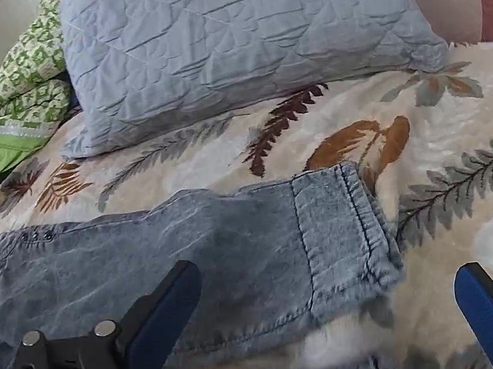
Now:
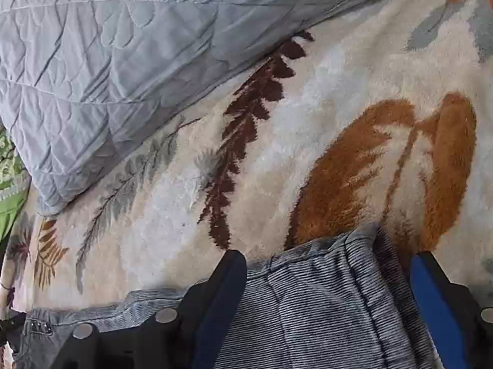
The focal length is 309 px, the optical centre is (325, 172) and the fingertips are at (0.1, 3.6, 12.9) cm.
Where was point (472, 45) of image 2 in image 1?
[414, 98]
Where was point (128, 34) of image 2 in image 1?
[228, 46]
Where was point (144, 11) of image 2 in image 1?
[243, 37]
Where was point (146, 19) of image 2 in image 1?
[243, 42]
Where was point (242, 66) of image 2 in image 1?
[282, 92]
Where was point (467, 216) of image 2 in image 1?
[401, 166]
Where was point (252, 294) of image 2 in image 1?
[277, 194]
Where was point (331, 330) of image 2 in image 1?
[329, 203]
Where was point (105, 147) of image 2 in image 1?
[171, 113]
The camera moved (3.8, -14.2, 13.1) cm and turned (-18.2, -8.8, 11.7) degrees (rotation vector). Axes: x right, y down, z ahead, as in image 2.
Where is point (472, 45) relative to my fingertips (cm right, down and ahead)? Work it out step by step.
In image 1: (414, 98)
Lens distortion: too large to triangulate
Estimated depth ≈ 17.0 cm
Right of the camera ≈ 9.4 cm
Down from the camera ≈ -8.1 cm
Offset = (right, down, depth) − fingertips = (9.4, -8.1, 17.0) − (0.1, 3.6, 12.9) = (9.3, -11.7, 4.1) cm
Is that point where the fingertips would close? no
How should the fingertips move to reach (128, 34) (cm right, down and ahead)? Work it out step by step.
In image 1: (228, 46)
Lens distortion: too large to triangulate
Estimated depth ≈ 19.0 cm
Right of the camera ≈ -15.7 cm
Down from the camera ≈ -10.9 cm
Offset = (right, down, depth) − fingertips = (-15.7, -10.9, 19.0) − (0.1, 3.6, 12.9) = (-15.8, -14.5, 6.1) cm
Is that point where the fingertips would close? no
